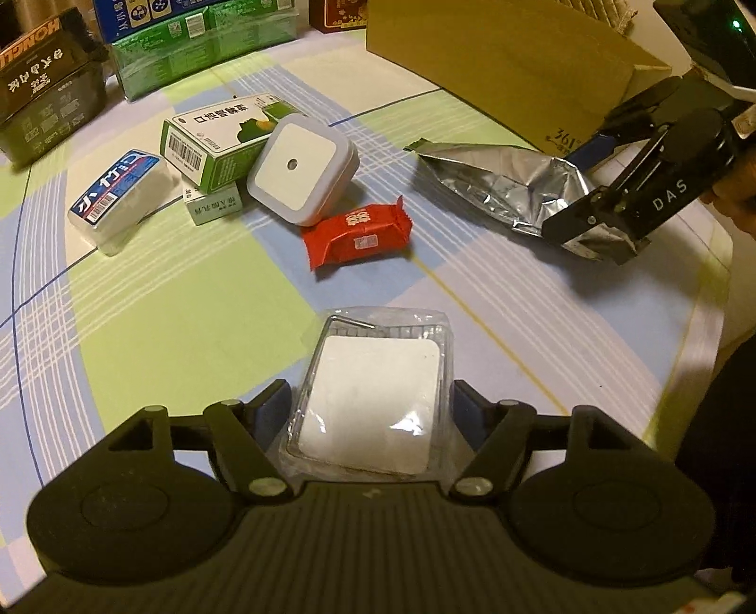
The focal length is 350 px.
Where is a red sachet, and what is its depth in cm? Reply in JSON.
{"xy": [359, 234], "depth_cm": 20.4}
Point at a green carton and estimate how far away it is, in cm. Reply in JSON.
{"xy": [221, 137], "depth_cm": 19.7}
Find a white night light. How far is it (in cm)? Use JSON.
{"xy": [302, 166], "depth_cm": 21.3}
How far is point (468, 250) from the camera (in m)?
0.23
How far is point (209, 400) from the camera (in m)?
0.17
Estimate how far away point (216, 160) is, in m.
0.19
